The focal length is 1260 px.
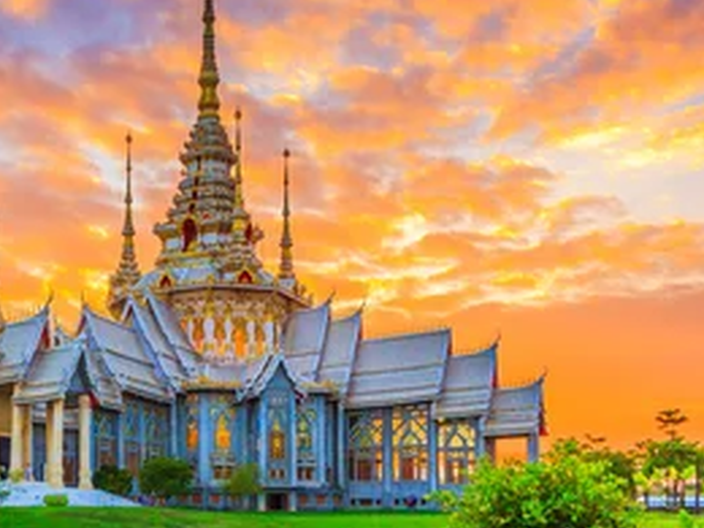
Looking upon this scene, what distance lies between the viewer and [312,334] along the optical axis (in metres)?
65.3

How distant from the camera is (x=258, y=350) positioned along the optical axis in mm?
64017

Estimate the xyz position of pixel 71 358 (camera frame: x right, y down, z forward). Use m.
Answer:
(-11.43, 3.89, 50.55)

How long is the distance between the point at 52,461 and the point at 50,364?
4.08m

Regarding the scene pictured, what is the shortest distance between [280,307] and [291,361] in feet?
11.9

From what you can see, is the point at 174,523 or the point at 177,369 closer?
the point at 174,523

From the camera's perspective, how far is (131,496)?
52.2 m

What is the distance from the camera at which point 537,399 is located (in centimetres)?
6018

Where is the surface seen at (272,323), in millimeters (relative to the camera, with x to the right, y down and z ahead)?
(-4166, 3120, 65374)

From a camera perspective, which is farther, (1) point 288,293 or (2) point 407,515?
(1) point 288,293

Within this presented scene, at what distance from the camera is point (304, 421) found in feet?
197

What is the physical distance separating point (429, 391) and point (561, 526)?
139ft

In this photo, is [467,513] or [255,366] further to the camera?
[255,366]

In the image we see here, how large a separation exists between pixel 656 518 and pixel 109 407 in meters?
22.3

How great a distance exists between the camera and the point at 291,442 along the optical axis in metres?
59.0

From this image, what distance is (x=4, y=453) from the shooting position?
51.7 m

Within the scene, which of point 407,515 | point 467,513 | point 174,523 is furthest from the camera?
point 407,515

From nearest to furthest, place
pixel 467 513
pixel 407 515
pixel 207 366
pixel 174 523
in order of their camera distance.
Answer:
pixel 467 513 < pixel 174 523 < pixel 407 515 < pixel 207 366

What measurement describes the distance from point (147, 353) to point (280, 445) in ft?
25.3

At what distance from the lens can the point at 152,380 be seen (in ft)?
192

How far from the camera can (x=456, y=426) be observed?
200ft

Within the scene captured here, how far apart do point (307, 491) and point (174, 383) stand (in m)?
8.22

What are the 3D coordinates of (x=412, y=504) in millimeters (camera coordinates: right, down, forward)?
(2826, 11433, 60232)
